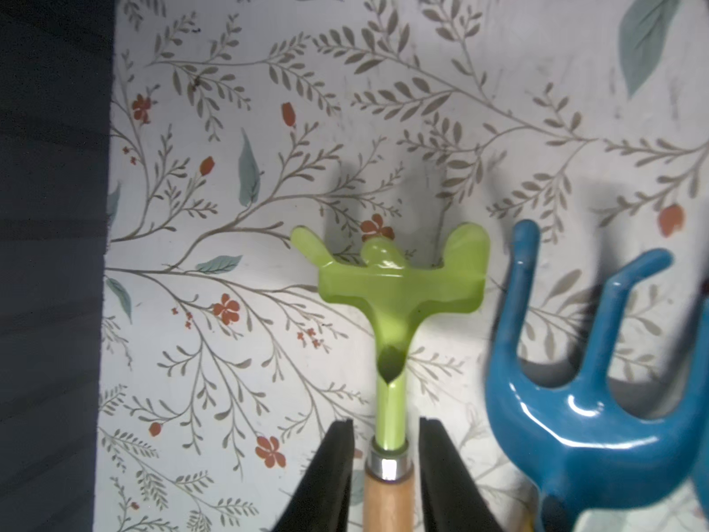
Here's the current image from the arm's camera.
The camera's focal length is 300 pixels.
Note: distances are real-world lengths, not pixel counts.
Going straight from the spot at pixel (341,30) to the spot at pixel (594,235) covers 0.127 m.
The distance between the lens and the spot at pixel (587,303) is 0.107 m.
The Euclidean distance from the spot at pixel (587,303) to the spot at pixel (539,107) measures 0.072 m.
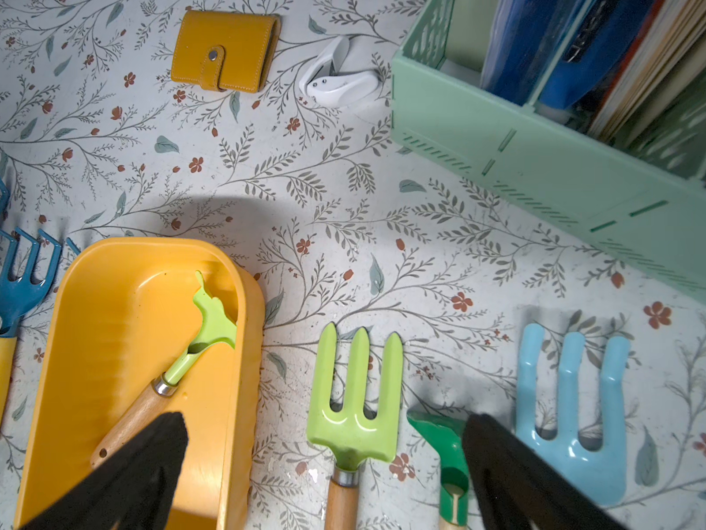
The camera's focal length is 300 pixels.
Going straight from the spot at pixel (430,62) to the spot at pixel (281,104) covers 0.144 m.
The distance between the lens and the spot at pixel (490,330) is 0.243 m.
The Euclidean distance from the spot at pixel (624,179) to the spot at pixel (321,406) measures 0.239 m.
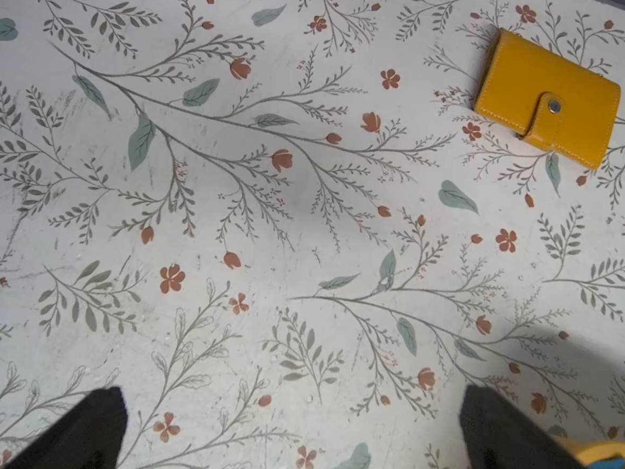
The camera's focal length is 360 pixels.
Going straight from the spot at pixel (48,259) to the spot at pixel (300,286) covers 0.159 m.
The distance between the lens and the spot at pixel (476,341) is 0.257 m.
The Euclidean distance from the spot at pixel (476,341) to the spot at pixel (346,28) measures 0.238 m.
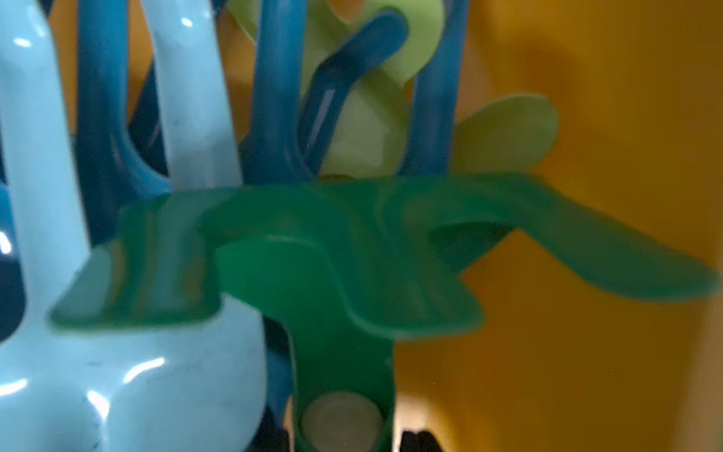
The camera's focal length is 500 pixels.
Going straight from the spot at pixel (22,212) to the spot at pixel (14,385) covers 0.024 m.
The distance between the lens and the spot at pixel (14,156) is 0.076 m.
The Euclidean distance from the spot at pixel (11,164) to the spot at pixel (402,441) measures 0.077 m.
